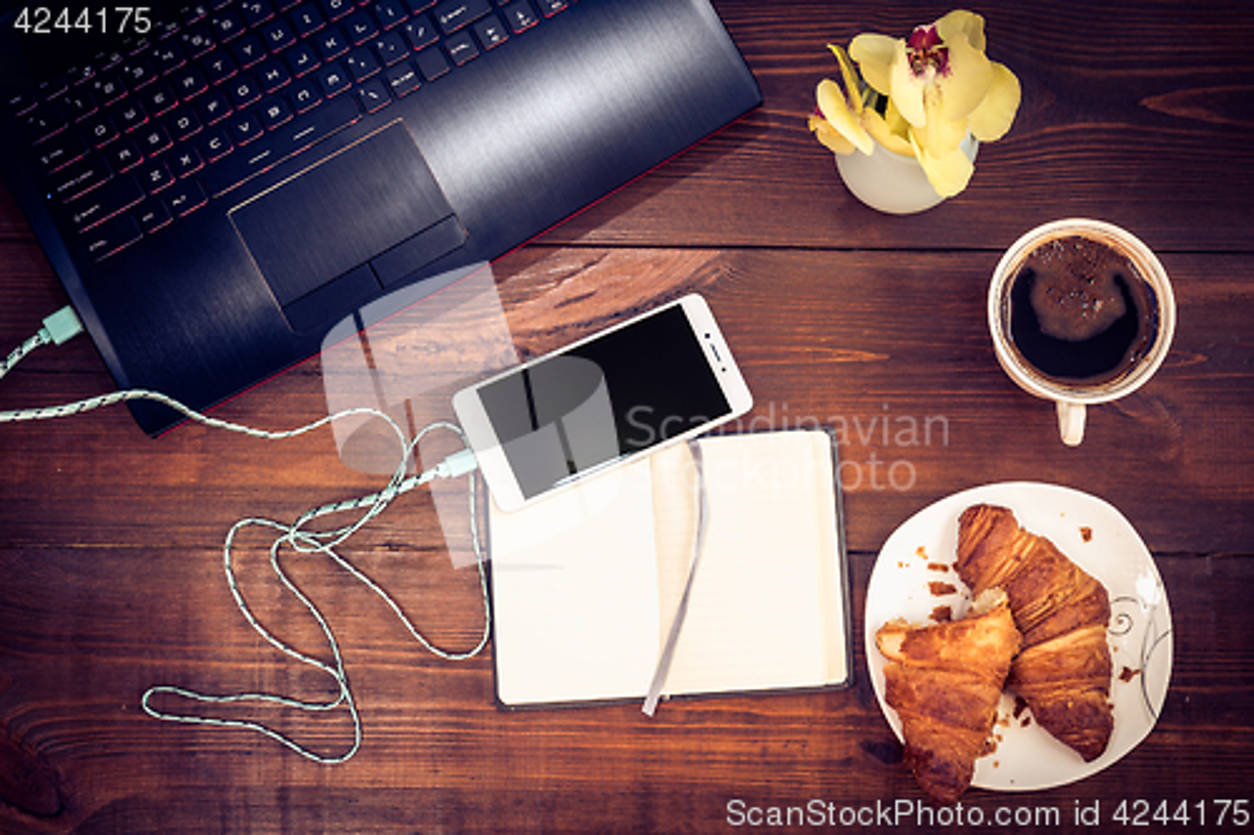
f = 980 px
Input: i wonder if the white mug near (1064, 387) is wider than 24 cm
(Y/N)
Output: N.
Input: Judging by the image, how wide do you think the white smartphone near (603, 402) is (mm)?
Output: 72
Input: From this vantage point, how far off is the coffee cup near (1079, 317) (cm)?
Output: 51.9
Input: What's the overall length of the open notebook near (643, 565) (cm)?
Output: 19.8
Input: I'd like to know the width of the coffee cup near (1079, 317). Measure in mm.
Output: 98
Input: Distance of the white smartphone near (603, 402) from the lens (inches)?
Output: 21.4
